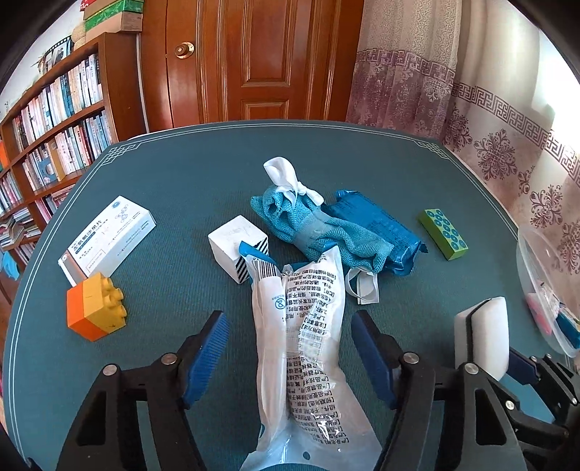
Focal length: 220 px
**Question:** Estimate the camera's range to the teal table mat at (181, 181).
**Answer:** ~22.3 cm.

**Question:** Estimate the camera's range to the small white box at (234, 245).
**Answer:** ~13.5 cm.

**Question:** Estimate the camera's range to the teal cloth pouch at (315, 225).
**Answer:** ~14.5 cm.

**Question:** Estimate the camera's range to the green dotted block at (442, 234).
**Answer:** ~18.0 cm.

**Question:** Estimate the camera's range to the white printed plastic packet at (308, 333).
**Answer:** ~9.3 cm.

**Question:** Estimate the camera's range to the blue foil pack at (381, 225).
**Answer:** ~16.6 cm.

